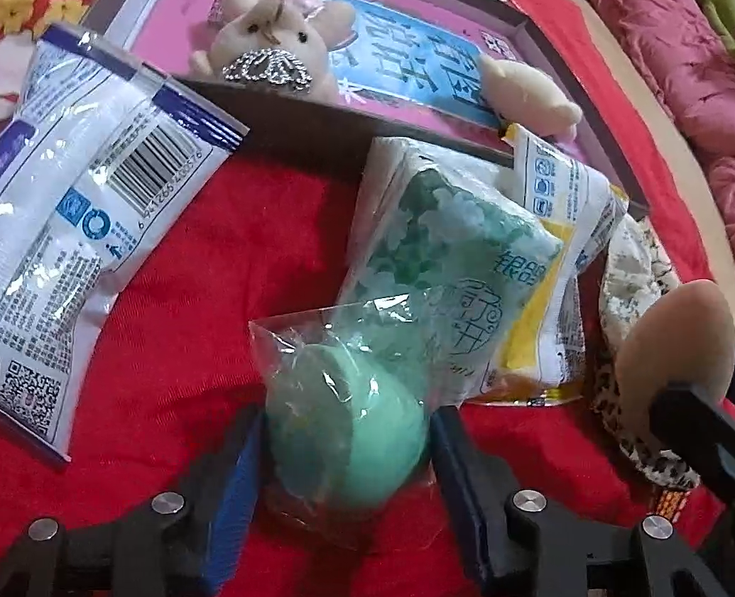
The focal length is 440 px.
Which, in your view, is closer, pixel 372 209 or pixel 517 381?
pixel 372 209

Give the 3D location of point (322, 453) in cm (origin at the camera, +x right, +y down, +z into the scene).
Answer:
(-1.0, 3.5, 9.5)

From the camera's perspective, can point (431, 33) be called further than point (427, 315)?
Yes

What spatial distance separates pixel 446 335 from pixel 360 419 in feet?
0.130

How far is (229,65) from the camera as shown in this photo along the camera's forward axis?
5.21 inches

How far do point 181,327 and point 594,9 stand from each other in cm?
108.2

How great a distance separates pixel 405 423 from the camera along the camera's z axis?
10.1cm

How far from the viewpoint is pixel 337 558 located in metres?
0.113

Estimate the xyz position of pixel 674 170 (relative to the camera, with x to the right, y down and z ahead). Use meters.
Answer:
(0.407, -0.170, 0.459)

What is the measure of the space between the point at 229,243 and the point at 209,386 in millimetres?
48

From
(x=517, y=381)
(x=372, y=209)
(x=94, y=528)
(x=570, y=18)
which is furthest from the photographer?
(x=570, y=18)

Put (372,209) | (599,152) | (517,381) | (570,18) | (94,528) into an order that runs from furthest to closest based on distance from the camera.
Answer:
1. (570,18)
2. (599,152)
3. (517,381)
4. (372,209)
5. (94,528)

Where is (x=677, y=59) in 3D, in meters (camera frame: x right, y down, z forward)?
(0.623, -0.478, 0.616)

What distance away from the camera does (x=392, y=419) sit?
9.9 cm

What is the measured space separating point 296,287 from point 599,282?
138 millimetres

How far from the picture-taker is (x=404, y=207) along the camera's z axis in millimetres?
114

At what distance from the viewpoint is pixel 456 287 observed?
11.9cm

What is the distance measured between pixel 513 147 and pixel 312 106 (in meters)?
0.078

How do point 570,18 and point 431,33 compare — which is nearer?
point 431,33

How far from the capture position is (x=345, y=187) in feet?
0.547

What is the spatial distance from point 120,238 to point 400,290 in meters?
0.077

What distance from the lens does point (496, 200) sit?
0.385 ft

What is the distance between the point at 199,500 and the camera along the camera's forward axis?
7.4cm
